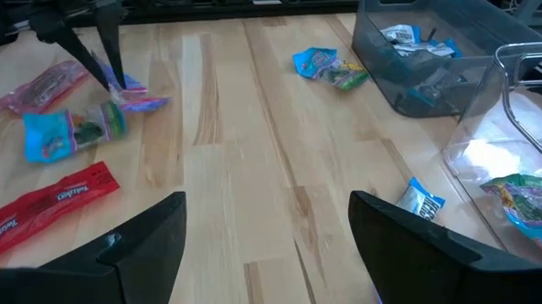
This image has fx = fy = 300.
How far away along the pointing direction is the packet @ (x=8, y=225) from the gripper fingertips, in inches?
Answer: 4.1 inches more.
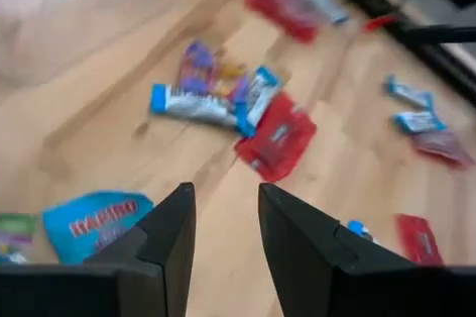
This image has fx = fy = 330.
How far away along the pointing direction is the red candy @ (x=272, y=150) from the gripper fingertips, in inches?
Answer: 8.2 inches more.
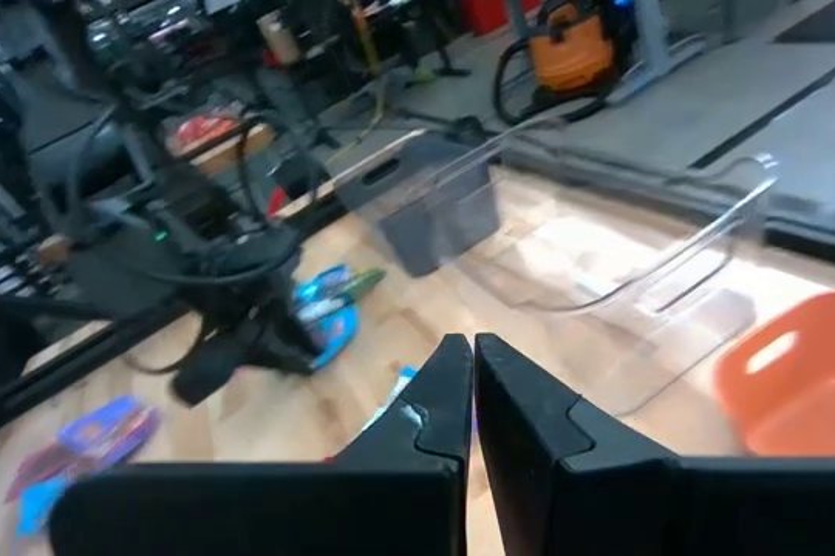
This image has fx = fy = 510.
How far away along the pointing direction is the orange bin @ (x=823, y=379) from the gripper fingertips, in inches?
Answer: 5.5 inches more.
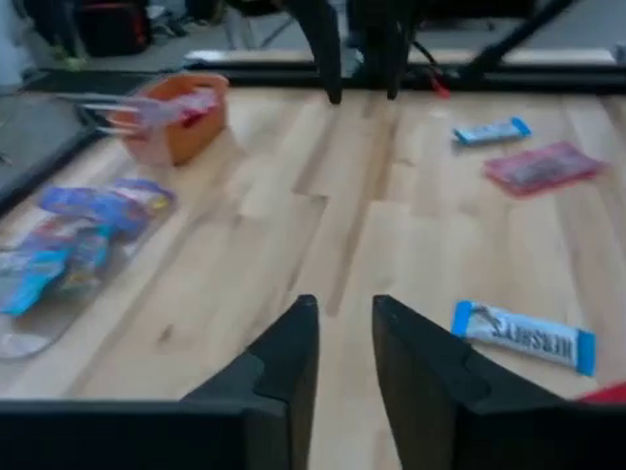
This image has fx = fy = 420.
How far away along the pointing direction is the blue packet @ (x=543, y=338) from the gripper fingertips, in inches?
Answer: 5.9 inches more.
